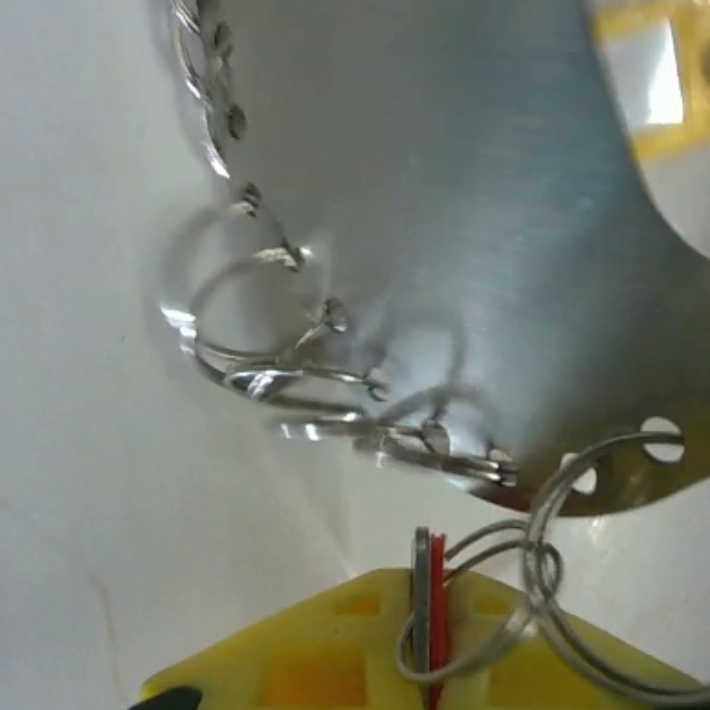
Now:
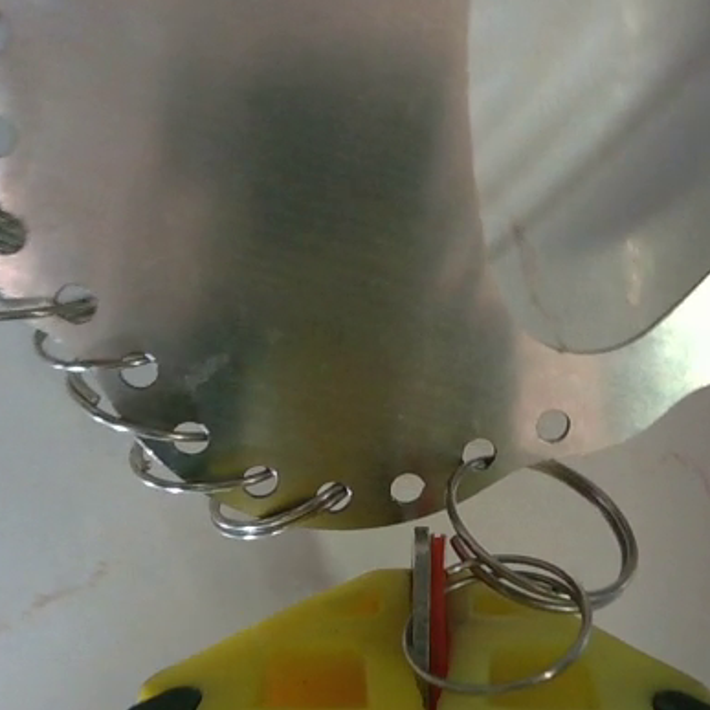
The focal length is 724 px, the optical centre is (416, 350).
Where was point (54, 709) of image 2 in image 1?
out of view
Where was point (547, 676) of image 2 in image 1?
on the gripper
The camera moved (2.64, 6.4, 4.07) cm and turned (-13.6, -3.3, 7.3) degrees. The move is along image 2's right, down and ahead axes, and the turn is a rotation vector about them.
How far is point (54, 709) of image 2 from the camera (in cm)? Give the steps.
Match in image 1: out of view, so can't triangulate
Estimated depth ≈ 12.1 cm
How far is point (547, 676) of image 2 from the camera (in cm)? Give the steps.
Match in image 1: it moves with the camera, so can't triangulate
Estimated depth ≈ 6.8 cm
